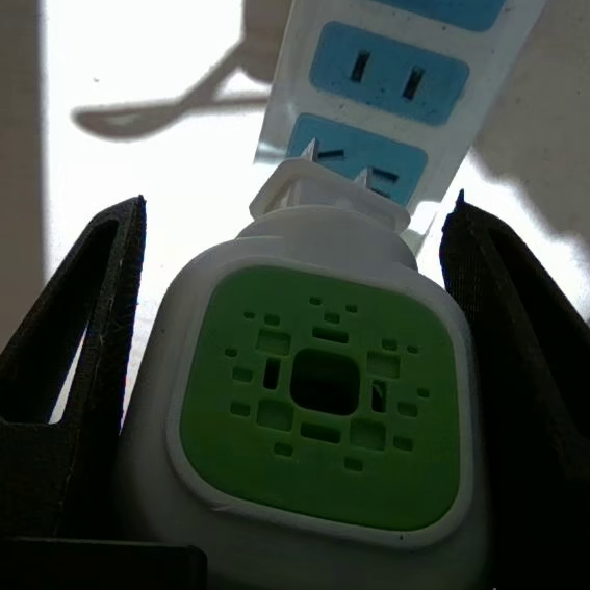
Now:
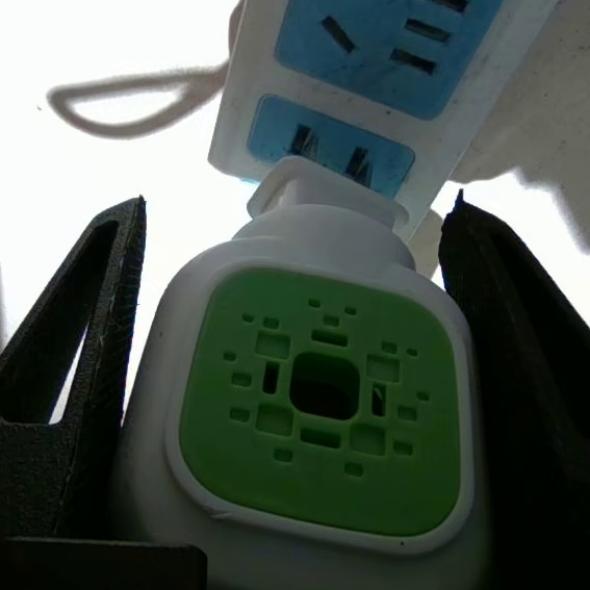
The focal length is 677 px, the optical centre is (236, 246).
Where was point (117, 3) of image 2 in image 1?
out of view
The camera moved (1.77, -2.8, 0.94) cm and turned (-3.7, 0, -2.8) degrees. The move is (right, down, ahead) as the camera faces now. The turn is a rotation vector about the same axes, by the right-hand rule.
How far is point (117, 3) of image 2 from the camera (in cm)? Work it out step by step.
Same point in image 1: out of view, so can't triangulate
Depth by eye: about 17.1 cm
